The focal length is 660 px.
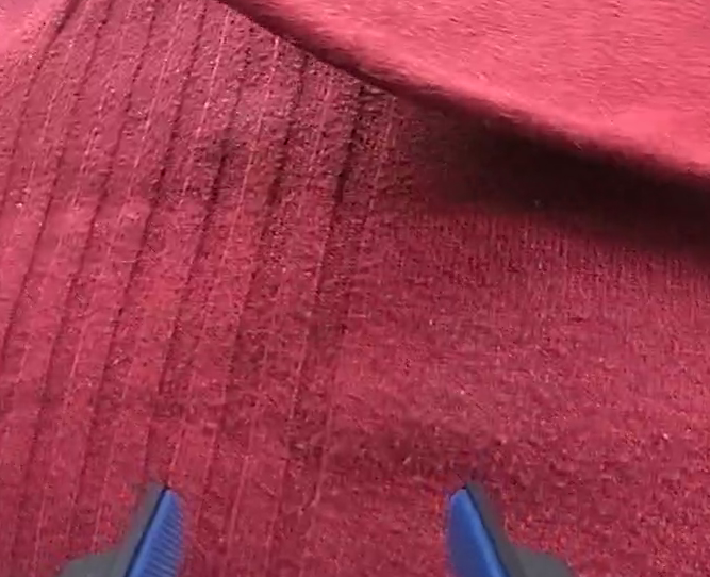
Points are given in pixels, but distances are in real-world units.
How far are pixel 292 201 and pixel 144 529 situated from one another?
13.6 centimetres

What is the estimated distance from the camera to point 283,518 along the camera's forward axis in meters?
0.177

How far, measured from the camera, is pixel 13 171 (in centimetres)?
25.2

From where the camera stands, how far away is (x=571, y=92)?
19.2 cm

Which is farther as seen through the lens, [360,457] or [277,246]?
[277,246]

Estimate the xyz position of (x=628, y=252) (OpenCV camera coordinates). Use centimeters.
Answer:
(8.0, -1.2, 18.1)

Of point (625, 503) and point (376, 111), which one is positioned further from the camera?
point (376, 111)

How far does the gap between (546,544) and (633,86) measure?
142 mm

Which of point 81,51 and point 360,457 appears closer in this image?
point 360,457

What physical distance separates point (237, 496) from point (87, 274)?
10.4 centimetres

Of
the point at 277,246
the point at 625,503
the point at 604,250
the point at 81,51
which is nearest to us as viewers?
the point at 625,503

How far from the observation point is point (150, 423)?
0.198 metres

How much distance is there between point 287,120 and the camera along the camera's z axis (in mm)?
230

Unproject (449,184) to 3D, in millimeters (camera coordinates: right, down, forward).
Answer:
(30, -33, 204)

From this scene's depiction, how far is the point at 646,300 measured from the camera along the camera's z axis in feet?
0.570

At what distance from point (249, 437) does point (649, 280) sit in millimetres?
126

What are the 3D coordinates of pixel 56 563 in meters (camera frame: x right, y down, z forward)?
(-0.097, 0.089, 0.185)

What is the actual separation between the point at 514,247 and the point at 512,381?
0.041m

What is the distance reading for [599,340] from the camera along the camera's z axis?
0.173m

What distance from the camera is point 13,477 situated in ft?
0.655

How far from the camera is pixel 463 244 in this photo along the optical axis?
0.195 metres

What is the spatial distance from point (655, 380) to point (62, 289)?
20.2 cm

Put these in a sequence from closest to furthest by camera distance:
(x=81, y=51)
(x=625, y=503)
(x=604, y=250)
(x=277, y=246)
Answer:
(x=625, y=503) → (x=604, y=250) → (x=277, y=246) → (x=81, y=51)
